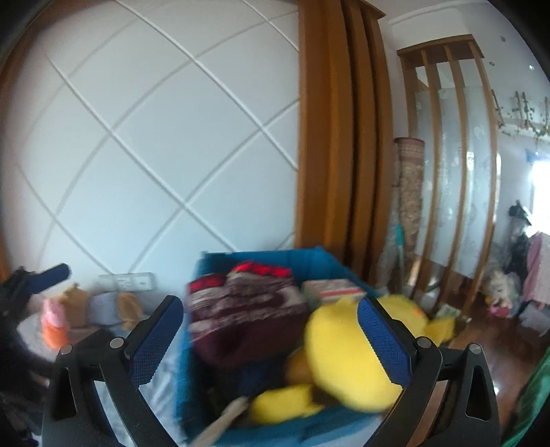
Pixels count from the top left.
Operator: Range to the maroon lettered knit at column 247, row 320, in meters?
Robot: 0.278 meters
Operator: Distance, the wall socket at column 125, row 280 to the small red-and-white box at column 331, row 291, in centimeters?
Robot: 76.3 centimeters
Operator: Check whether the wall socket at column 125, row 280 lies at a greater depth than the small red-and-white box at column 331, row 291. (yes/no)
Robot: Yes
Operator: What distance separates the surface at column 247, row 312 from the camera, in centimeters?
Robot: 28.6 centimeters
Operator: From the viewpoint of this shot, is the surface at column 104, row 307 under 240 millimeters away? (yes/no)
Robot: No
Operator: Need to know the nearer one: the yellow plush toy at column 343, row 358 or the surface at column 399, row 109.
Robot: The yellow plush toy at column 343, row 358
